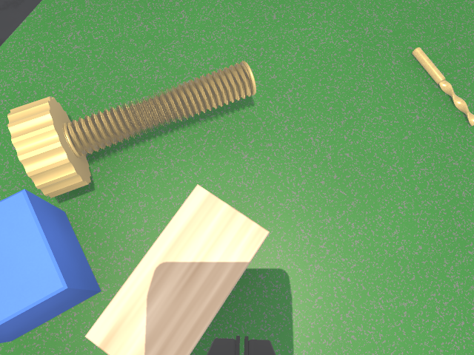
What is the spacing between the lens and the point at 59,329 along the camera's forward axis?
0.663 ft

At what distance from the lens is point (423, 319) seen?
0.21 meters

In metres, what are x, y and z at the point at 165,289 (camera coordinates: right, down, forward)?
(-0.029, 0.045, 0.160)

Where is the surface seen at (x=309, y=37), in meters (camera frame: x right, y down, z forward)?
(0.047, -0.090, 0.258)

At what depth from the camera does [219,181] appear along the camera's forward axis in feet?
0.75

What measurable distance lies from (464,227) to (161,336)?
0.569 feet

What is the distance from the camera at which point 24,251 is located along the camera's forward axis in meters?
0.17

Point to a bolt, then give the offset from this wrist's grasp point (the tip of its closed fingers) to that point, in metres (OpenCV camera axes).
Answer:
(66,142), offset (-0.084, -0.055, 0.110)

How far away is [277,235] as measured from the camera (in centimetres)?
21.9

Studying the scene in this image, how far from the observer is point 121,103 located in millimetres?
241

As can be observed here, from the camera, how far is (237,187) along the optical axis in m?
0.23

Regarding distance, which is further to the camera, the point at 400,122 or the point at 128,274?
the point at 400,122

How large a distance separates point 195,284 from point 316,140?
11.8 centimetres

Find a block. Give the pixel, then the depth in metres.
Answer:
[180,280], 0.161 metres

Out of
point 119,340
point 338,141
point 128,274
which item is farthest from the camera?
point 338,141

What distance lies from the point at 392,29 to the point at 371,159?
0.09m

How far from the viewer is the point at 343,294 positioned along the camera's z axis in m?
0.21

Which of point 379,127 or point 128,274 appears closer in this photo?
point 128,274

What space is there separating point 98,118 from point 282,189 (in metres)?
0.10
